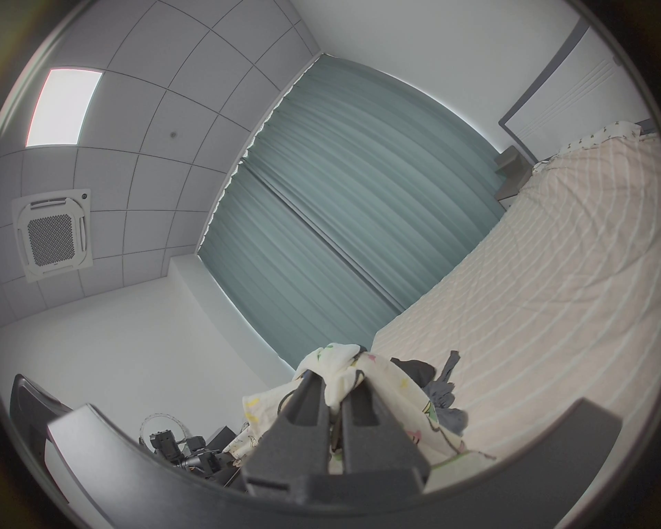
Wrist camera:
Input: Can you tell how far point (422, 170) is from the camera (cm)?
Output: 132.4
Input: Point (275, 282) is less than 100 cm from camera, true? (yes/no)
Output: no
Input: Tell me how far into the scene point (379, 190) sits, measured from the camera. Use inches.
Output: 58.3
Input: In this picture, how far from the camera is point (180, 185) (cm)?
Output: 152.0
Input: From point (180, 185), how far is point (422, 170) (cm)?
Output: 249.3
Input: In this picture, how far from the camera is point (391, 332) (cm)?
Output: 125.3
